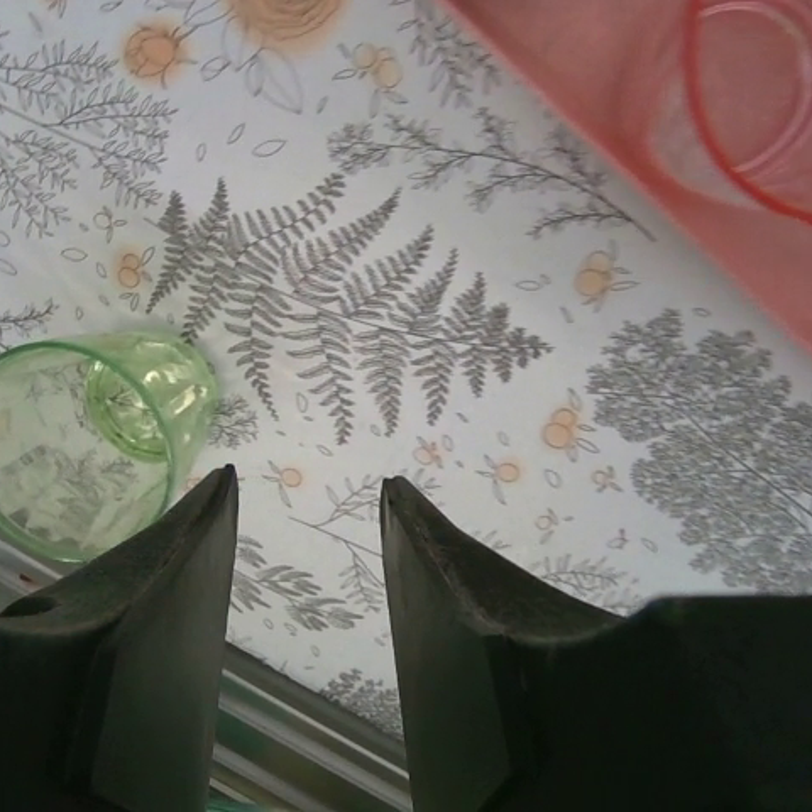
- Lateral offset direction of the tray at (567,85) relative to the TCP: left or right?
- Right for the tray at (567,85).
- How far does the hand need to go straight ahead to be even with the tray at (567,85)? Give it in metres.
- Approx. 0.147m.
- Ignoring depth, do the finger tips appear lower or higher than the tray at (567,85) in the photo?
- In the photo, the finger tips appear lower than the tray at (567,85).
